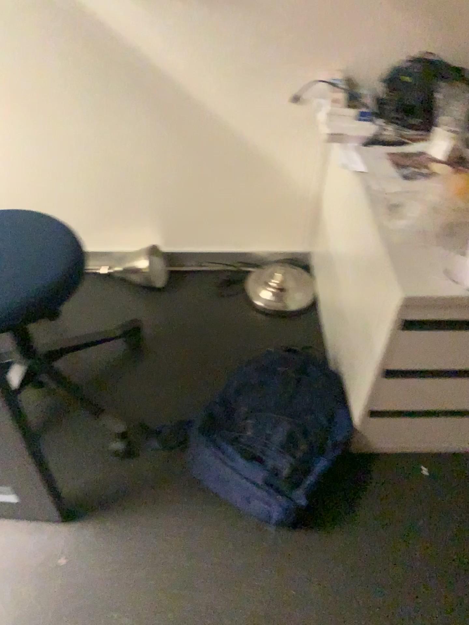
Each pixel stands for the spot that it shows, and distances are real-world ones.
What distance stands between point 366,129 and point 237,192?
48 cm

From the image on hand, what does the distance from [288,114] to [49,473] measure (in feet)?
3.94

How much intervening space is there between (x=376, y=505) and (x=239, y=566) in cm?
38

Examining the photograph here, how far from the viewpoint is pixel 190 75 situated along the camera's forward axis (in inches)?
58.8

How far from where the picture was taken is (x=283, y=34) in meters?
1.42

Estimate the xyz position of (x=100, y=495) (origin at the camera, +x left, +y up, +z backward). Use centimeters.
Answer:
(34, -49, -134)

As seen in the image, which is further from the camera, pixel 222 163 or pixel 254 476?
pixel 222 163

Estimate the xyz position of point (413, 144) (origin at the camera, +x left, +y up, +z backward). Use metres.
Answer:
(-0.48, 0.43, -1.38)

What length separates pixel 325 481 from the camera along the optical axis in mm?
1268

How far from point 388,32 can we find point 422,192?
1.76 ft

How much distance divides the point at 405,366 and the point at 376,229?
1.03ft

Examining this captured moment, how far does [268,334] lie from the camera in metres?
1.76

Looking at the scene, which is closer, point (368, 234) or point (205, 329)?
point (368, 234)

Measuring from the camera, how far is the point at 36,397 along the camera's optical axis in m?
1.46

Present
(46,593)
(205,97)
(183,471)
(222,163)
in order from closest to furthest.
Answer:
1. (46,593)
2. (183,471)
3. (205,97)
4. (222,163)

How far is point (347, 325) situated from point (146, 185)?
80 centimetres

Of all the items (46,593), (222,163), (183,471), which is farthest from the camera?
(222,163)

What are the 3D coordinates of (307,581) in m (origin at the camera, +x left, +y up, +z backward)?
(-0.17, -0.64, -1.21)

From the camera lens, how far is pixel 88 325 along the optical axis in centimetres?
176

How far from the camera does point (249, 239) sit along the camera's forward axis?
75.2 inches

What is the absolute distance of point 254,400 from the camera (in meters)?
1.40

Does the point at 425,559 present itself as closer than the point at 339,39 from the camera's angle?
Yes

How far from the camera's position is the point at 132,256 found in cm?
192
